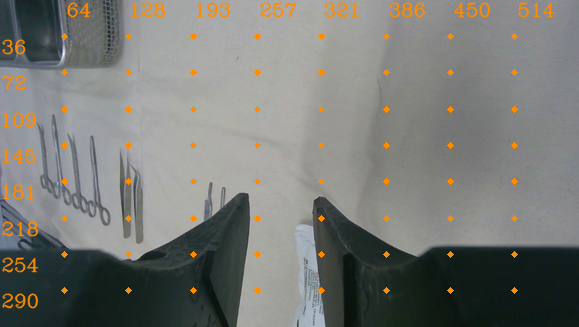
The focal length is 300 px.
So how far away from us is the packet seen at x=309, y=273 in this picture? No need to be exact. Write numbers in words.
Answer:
ten inches
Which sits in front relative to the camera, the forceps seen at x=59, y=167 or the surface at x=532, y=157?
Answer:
the surface at x=532, y=157
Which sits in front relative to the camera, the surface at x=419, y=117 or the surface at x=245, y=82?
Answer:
the surface at x=419, y=117
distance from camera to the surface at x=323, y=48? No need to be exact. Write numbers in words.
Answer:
nine inches
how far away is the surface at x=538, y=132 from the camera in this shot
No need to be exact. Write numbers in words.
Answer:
seven inches
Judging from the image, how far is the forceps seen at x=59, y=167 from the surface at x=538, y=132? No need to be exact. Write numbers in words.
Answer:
twenty-six inches
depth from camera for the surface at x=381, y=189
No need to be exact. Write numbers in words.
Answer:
nine inches
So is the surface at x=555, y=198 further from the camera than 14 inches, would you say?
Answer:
no
